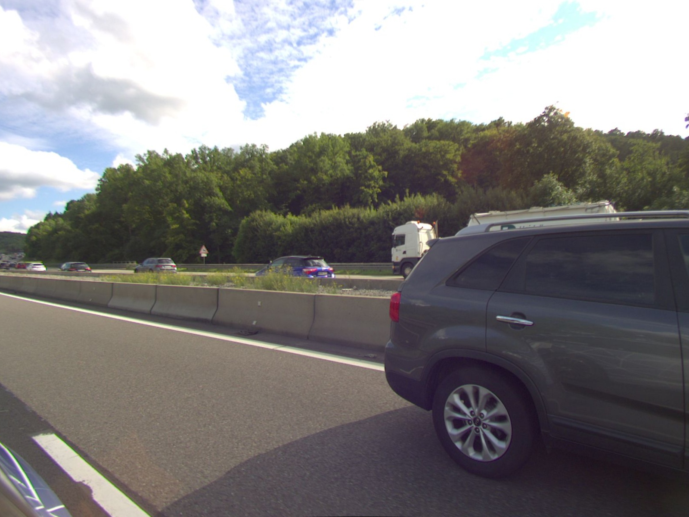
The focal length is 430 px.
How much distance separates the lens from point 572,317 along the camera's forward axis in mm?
2575

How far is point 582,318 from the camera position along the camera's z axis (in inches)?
98.7

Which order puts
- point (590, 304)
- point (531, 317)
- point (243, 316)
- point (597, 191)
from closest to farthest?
point (531, 317) → point (590, 304) → point (243, 316) → point (597, 191)

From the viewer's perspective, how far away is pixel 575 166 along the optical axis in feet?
132

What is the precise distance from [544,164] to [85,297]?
4105 centimetres

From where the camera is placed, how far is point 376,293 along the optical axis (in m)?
3.58

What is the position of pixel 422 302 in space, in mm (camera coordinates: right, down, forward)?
(573, 311, 3128)

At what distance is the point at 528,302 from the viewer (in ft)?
8.68

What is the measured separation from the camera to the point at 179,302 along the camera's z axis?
1207 cm

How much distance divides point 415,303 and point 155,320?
10680 millimetres

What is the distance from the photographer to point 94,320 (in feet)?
41.1

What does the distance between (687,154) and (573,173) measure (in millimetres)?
15987

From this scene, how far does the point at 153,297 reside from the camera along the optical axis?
43.3 feet

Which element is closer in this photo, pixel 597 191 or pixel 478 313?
pixel 478 313

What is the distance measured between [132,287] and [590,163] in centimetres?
4308

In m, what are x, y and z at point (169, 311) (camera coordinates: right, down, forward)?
(-4.91, 1.45, 12.26)

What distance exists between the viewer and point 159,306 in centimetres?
1284

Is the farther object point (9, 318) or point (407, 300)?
point (9, 318)

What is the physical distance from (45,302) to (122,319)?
9373mm

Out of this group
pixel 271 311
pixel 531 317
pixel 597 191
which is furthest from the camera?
pixel 597 191

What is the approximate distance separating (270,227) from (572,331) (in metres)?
59.3

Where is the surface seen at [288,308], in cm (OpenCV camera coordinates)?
(-115, 99, 887)
